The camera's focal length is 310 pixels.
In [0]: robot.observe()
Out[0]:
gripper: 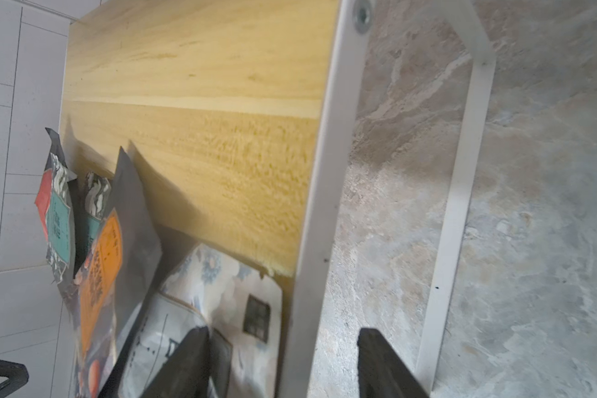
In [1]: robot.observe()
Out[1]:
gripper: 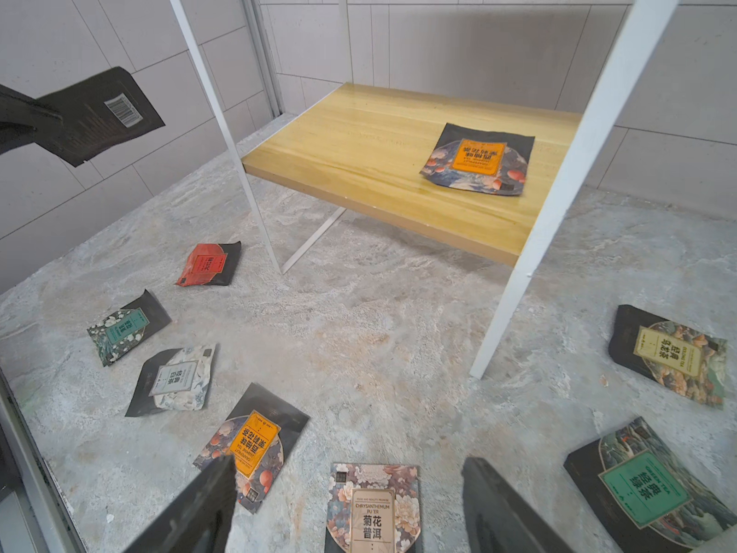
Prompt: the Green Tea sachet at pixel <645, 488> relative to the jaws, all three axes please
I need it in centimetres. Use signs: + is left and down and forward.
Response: (-23.9, +15.2, +9.6)

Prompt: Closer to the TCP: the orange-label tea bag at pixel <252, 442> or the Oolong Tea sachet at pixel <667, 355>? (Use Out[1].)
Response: orange-label tea bag

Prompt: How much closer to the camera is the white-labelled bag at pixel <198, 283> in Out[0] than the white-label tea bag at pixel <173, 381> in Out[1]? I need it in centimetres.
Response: 26.8

